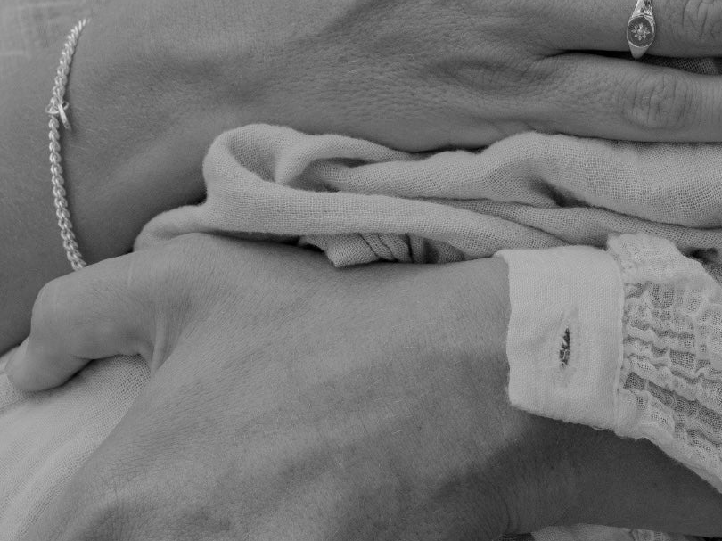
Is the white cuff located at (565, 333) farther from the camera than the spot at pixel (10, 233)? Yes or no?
no
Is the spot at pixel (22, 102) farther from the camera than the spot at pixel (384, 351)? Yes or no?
yes
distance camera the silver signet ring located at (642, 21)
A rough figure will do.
That's 338 mm.
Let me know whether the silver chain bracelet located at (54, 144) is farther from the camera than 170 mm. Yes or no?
yes
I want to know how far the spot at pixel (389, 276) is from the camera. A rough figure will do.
337 mm.
